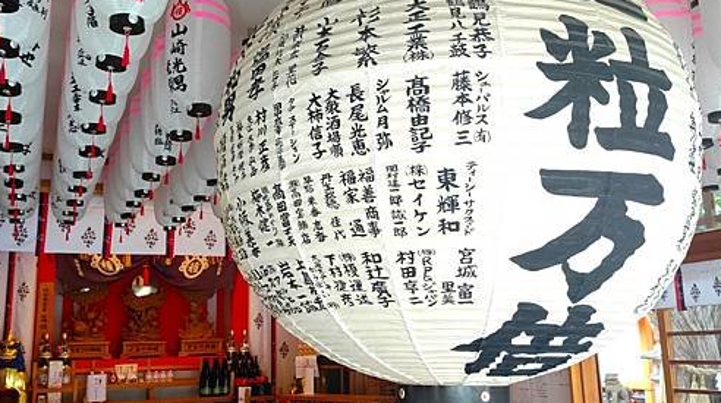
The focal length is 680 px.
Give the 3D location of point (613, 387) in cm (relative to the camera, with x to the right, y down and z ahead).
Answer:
(166, 122, 452)

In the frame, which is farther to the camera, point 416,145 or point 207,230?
point 207,230

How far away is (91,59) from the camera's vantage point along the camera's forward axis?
2.05 m

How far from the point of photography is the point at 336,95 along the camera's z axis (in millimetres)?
809

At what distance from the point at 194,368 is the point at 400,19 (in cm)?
643

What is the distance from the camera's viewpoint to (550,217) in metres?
0.75

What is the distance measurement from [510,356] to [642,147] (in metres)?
0.30

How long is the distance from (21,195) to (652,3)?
3091 mm

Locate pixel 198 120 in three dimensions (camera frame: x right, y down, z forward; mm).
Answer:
(-565, -281, 2367)

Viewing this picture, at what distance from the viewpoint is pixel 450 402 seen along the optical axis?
93 centimetres

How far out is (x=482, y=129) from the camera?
29.4 inches

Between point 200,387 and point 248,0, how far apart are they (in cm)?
494

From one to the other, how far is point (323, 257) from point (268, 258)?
0.11 metres

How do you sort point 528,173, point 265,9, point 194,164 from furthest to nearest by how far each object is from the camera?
point 194,164 > point 265,9 > point 528,173

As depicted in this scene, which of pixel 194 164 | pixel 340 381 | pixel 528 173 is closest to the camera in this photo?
pixel 528 173

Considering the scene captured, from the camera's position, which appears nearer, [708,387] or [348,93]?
[348,93]

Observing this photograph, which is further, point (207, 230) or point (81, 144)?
point (207, 230)

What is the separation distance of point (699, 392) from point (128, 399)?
4.76m

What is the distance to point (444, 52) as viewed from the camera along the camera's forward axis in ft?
2.54

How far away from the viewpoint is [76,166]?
2.91m

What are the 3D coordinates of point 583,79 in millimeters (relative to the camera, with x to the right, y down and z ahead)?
(255, -139, 783)

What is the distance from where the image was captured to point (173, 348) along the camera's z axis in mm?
6977

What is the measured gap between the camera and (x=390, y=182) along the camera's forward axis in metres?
0.76
